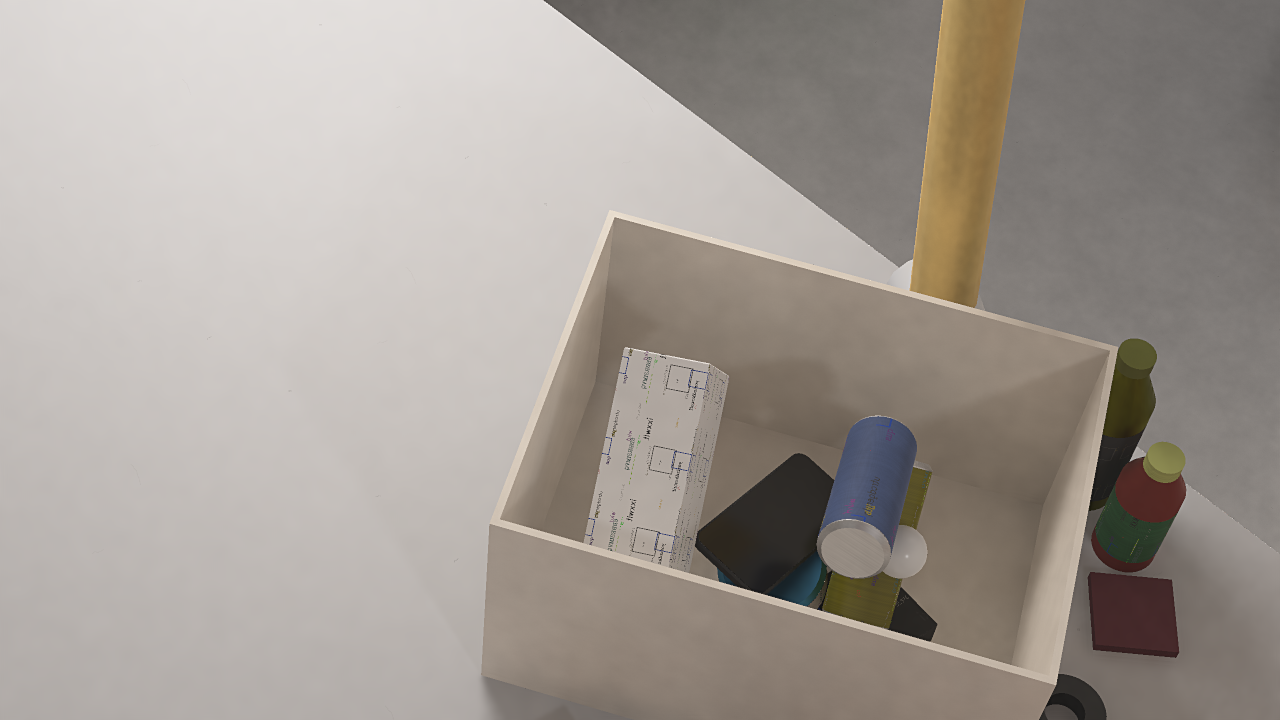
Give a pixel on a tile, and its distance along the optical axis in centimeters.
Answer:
(1133,614), 176.0 centimeters

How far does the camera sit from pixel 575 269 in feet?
6.341

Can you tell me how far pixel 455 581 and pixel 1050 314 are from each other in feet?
4.169

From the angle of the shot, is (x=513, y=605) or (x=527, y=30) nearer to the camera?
(x=513, y=605)

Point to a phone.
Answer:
[769,526]

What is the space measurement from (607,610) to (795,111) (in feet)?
4.961

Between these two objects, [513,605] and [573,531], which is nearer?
[513,605]

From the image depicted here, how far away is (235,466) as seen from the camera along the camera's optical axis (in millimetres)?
1782

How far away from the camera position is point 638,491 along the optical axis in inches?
61.95

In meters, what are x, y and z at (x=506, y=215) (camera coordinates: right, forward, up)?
(-0.120, 1.963, 0.129)

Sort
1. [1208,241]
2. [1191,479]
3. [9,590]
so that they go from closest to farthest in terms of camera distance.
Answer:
[9,590]
[1191,479]
[1208,241]

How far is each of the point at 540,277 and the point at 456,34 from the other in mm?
303

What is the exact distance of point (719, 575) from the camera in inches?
66.87

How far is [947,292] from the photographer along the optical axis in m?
1.742

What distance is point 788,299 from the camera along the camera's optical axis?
1.705 m

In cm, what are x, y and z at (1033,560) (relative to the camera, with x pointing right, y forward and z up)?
(31.9, 177.9, -16.3)

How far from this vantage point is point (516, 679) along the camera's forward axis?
1.678m

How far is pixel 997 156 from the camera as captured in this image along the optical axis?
1627mm

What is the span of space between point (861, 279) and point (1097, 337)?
3.873ft
